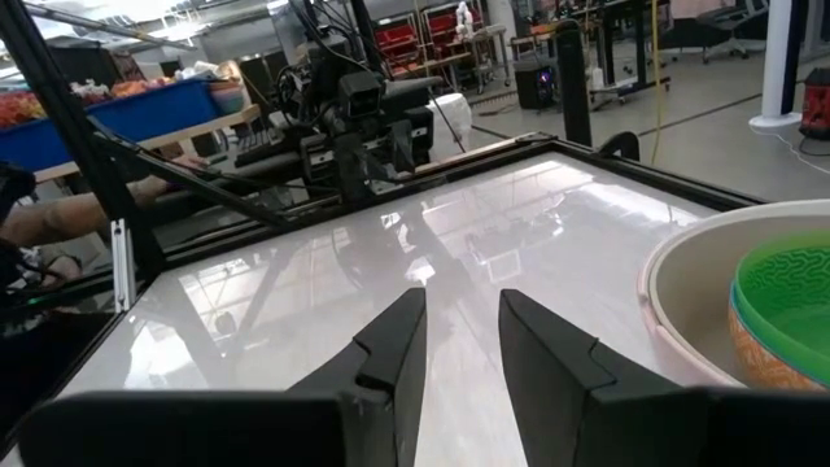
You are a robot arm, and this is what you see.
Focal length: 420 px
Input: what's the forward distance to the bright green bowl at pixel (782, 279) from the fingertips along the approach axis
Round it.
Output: 0.12 m
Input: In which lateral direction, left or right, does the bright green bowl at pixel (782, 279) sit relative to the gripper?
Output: right
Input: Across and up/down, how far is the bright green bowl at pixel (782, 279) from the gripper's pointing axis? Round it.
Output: right by 0.20 m, down by 0.05 m
